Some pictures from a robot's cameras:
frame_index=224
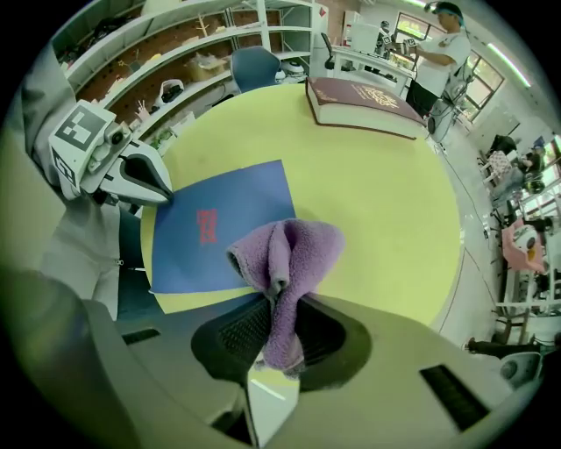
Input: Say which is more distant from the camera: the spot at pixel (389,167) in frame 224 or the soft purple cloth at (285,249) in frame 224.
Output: the spot at pixel (389,167) in frame 224
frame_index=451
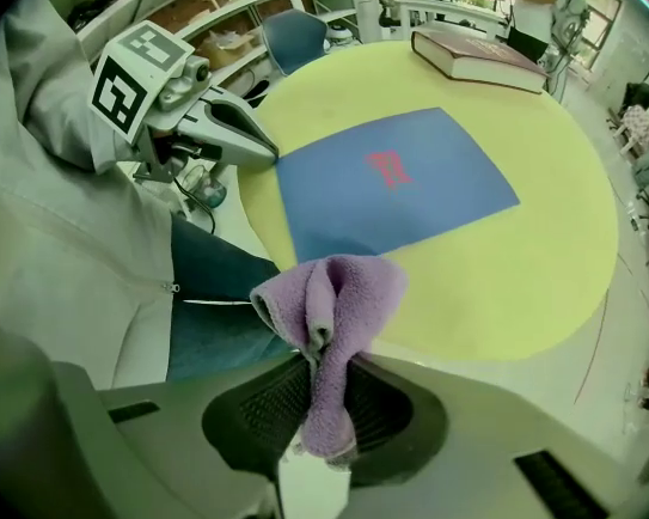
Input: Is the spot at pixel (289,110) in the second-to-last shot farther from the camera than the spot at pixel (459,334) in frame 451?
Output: yes
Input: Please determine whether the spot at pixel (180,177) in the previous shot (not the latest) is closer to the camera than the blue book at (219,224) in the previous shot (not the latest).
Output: no
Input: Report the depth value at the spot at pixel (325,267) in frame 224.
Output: 10.6 cm
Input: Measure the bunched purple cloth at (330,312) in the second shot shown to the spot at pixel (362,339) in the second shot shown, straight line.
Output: 2.4 cm
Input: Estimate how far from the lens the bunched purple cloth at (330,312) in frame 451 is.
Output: 10.1 cm
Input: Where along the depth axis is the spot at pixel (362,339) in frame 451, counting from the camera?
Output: 9.8 cm
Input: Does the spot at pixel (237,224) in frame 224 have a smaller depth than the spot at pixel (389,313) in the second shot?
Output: no
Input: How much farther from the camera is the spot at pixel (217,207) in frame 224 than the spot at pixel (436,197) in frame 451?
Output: 2.5 cm
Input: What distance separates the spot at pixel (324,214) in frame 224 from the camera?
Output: 14.8 cm
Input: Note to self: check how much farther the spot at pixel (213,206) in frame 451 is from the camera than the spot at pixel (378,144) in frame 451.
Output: 104.7 cm
